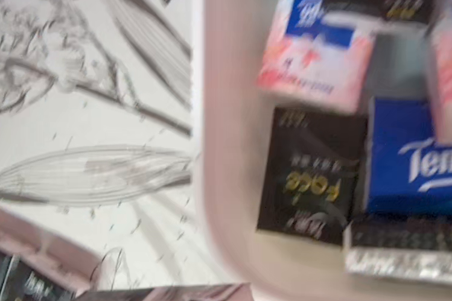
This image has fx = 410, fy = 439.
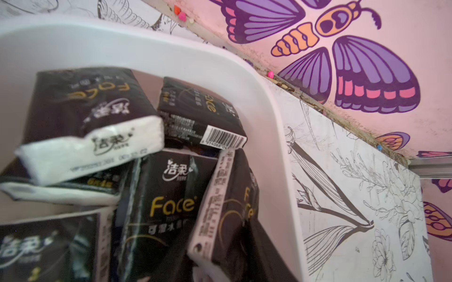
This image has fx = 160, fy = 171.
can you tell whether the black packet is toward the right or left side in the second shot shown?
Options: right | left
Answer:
left
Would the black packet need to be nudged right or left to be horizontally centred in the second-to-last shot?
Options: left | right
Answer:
left
